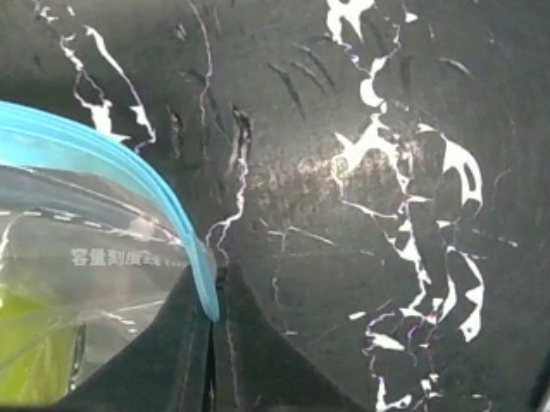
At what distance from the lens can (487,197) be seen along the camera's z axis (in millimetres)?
277

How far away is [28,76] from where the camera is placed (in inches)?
9.48

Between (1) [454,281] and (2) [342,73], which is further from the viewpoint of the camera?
(1) [454,281]

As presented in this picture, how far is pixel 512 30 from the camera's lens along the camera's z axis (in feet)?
0.854

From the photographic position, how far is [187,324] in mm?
110

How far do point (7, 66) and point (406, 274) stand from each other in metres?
0.159

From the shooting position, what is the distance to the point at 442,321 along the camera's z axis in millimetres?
289

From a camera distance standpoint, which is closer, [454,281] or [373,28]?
[373,28]

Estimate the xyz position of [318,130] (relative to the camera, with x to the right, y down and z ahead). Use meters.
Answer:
(0.014, -0.026, 0.261)

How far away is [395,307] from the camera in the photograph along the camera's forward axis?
0.284 meters

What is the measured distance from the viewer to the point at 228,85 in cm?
25.2

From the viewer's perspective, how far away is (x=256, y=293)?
27.4 centimetres

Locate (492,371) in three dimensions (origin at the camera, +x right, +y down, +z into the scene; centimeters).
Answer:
(8.4, 6.4, 29.8)

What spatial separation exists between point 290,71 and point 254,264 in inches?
2.76

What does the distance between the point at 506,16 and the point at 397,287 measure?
103 millimetres

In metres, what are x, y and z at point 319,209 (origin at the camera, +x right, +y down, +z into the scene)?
(0.015, 0.001, 0.269)

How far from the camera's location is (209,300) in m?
0.123

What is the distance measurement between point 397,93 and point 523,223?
0.070 meters

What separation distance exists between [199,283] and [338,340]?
0.162m

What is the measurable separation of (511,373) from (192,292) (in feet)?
0.684
